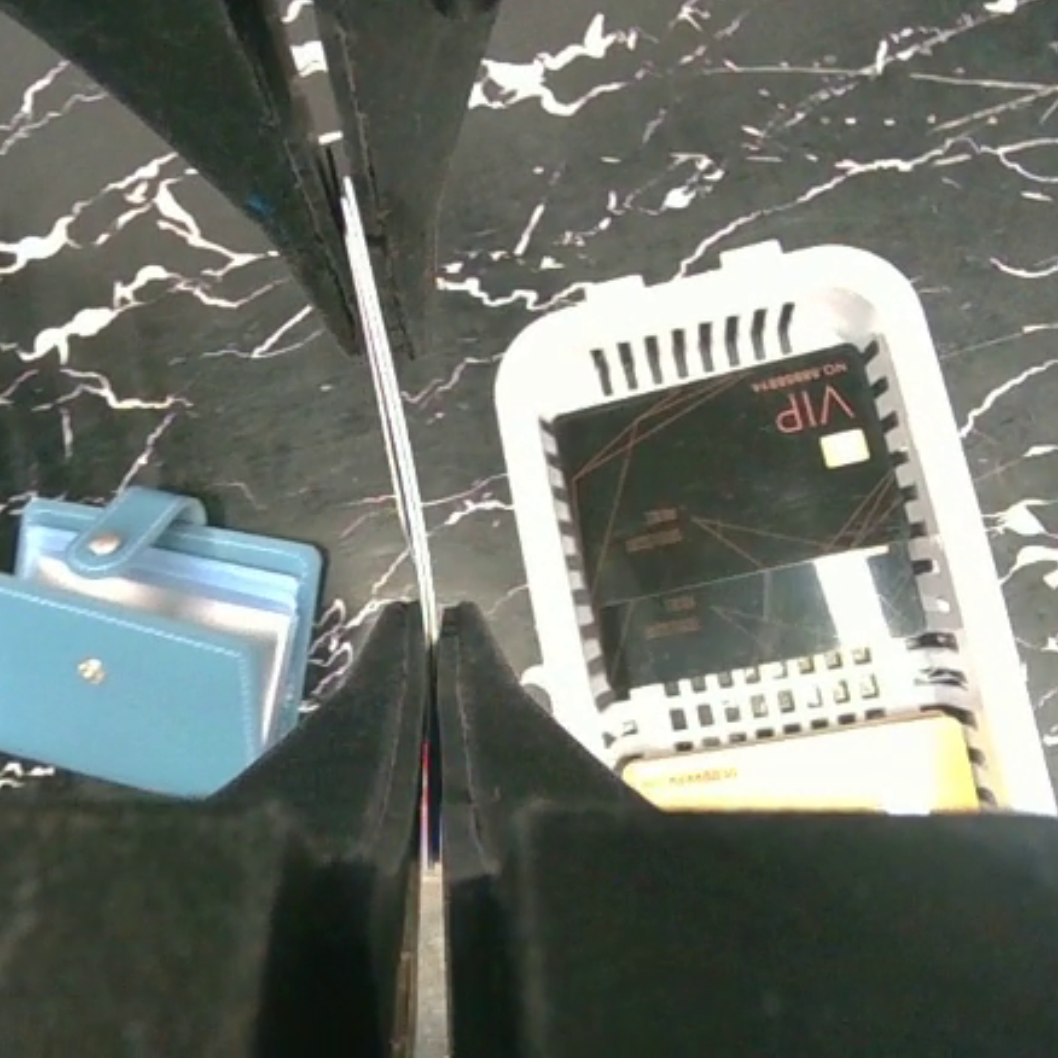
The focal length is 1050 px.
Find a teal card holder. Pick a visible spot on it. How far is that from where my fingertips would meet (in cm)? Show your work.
Where the fingertips would meet: at (435, 623), depth ≈ 14.9 cm
Teal card holder: at (124, 648), depth ≈ 28.6 cm
Forward = object depth - fingertip depth = 28.6 - 14.9 = 13.7 cm
Right of the fingertips ≈ -8.7 cm
Down from the fingertips ≈ 2.5 cm
Straight-line distance = √(forward² + right² + down²) = √(13.7² + (-8.7)² + 2.5²) = 16.4 cm
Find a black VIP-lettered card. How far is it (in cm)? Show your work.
Pixel: (735, 491)
Edge pixels: (707, 380), (774, 657)
Apparent size = √((774 - 707)² + (657 - 380)²) = 285 px
Physical size ≈ 7.8 cm
Depth = focal length · physical size / apparent size = 1050 · 7.8 / 285 = 28.7 cm
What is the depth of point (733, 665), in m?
0.29
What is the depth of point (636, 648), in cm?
29.3
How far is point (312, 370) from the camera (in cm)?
33.0
